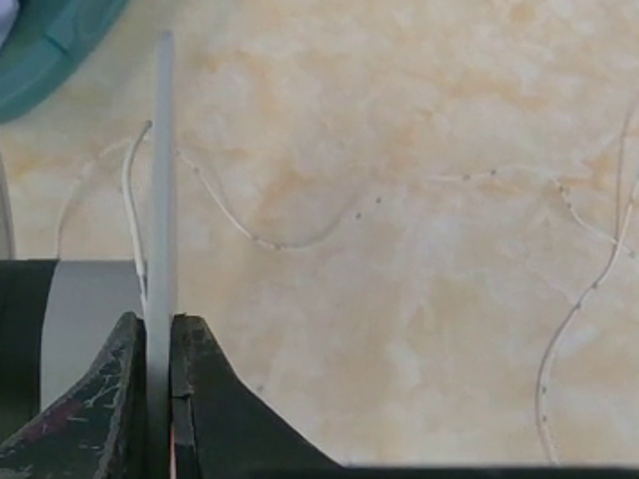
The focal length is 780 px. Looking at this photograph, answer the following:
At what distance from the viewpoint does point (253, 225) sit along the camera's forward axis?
0.43 meters

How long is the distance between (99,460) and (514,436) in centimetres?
36.5

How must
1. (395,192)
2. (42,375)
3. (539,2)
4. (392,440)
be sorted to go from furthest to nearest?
(539,2) → (395,192) → (392,440) → (42,375)

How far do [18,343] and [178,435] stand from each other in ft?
0.30

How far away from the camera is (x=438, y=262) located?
0.43 meters

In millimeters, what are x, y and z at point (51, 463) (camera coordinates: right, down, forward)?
(-27, 23, 76)

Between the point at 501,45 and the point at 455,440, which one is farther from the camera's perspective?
the point at 501,45

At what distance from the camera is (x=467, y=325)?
423 millimetres

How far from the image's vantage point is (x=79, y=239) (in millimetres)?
417

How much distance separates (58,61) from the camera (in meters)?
0.35

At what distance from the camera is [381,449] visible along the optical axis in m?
0.41

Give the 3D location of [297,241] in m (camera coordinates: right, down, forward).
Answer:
(-0.014, 0.001, 0.426)

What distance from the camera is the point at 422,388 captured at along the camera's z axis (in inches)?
16.32

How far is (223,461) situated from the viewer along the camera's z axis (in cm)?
7.9

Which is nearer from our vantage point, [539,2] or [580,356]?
[580,356]

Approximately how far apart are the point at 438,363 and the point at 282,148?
0.466ft

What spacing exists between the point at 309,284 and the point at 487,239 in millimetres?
97

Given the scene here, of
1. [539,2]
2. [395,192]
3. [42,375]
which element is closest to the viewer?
[42,375]

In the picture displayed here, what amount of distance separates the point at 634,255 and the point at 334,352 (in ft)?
0.54

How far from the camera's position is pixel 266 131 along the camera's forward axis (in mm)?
437

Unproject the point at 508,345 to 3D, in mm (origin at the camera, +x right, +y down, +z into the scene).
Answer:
(95, 54, 423)

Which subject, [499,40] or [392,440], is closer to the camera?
[392,440]

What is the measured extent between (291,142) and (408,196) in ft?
0.23
